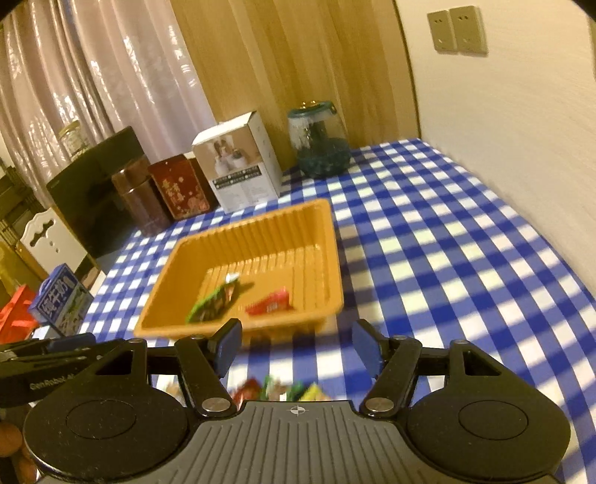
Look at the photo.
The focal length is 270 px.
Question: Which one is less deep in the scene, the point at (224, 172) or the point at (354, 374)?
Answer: the point at (354, 374)

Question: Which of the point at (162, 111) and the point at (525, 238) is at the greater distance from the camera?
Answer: the point at (162, 111)

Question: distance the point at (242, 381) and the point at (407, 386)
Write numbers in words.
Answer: twenty-seven centimetres

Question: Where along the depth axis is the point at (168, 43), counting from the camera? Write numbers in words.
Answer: one hundred four centimetres

